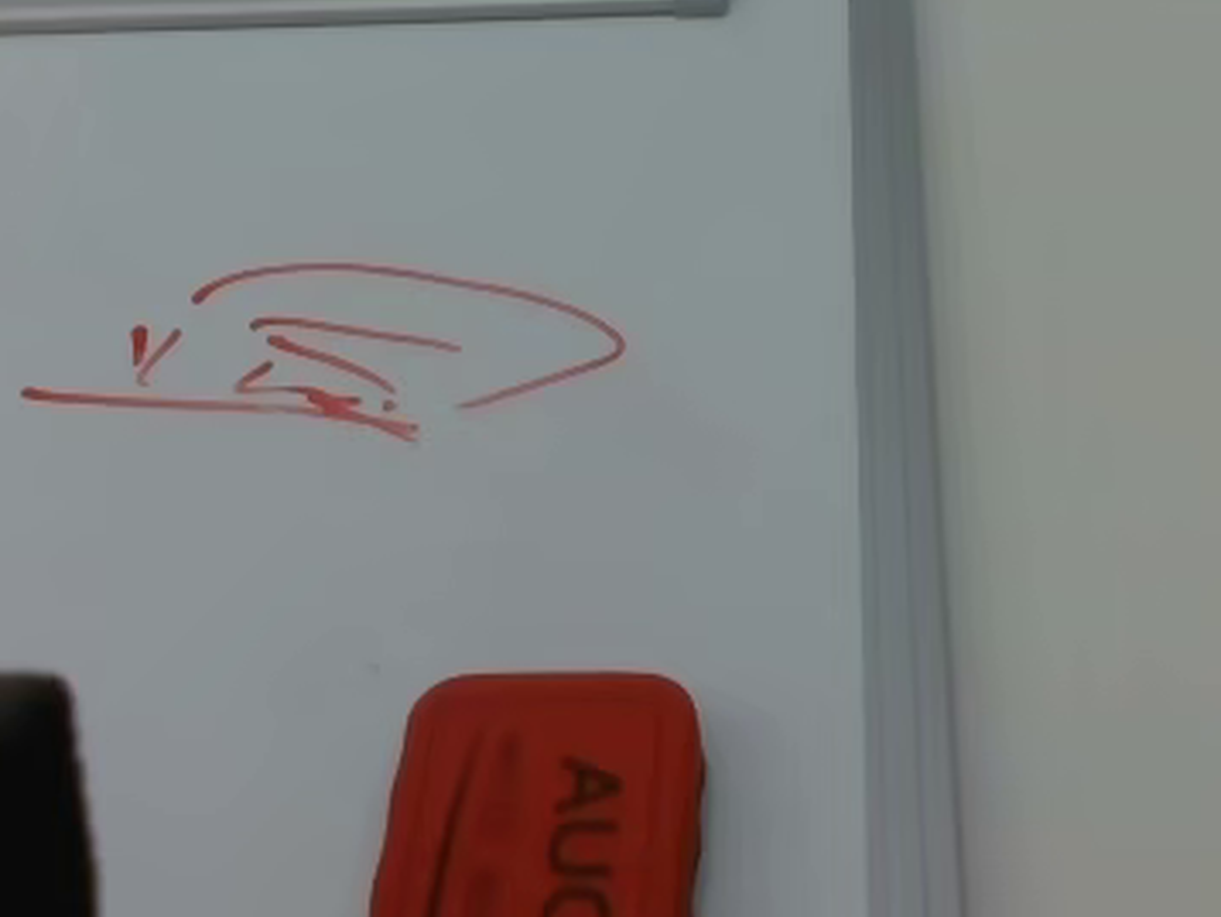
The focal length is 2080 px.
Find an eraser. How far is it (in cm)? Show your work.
Position in the image: (528, 877)
Endpoints: (381, 858), (699, 858)
Size in the image = 699 - 381 = 318 px
Physical size ≈ 5.9 cm
Distance from the camera = focal length * physical size / size in the image = 2080 * 5.9 / 318 = 38.6 cm
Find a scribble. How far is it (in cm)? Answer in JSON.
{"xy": [323, 360], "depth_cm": 48.2}
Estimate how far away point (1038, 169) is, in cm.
51.6
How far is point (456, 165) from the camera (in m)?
0.522
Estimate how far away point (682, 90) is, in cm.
53.8
